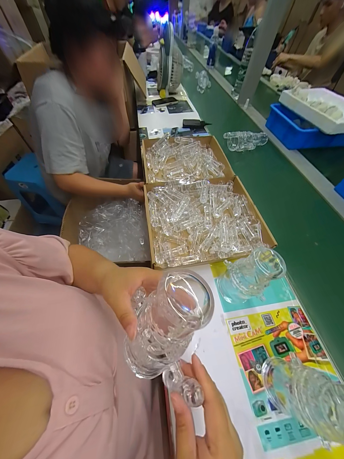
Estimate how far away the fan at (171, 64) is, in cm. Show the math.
Edge pixels: (167, 22), (166, 96)
Actual size ≈ 47.1 cm
Apparent size = √((167 − 166)² + (96 − 22)²) = 74 px
Focal length ≈ 160 px
Depth = focal length × actual size ÷ apparent size = 160 × 47.1 ÷ 74 = 101.8 cm
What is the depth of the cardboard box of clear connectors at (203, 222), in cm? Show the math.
Edge pixels: (152, 256), (274, 240)
Actual size ≈ 36.2 cm
Apparent size = √((274 − 152)² + (256 − 240)²) = 123 px
Depth = focal length × actual size ÷ apparent size = 160 × 36.2 ÷ 123 = 47.1 cm
